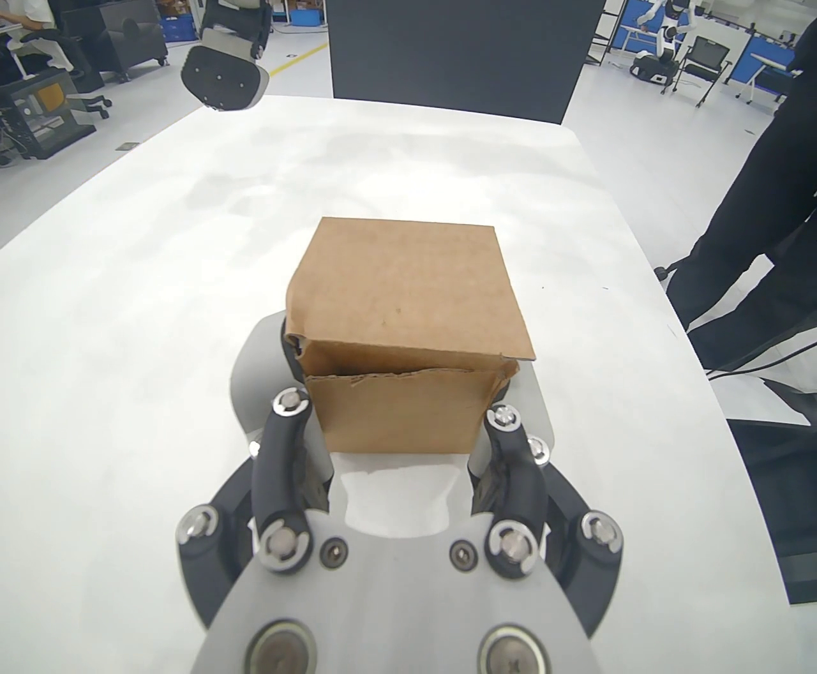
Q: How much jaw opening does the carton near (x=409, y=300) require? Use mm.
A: 77 millimeters
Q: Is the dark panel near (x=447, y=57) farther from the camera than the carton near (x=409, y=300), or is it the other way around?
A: The dark panel
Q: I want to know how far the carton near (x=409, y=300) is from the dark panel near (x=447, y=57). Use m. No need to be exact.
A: 1.09 meters
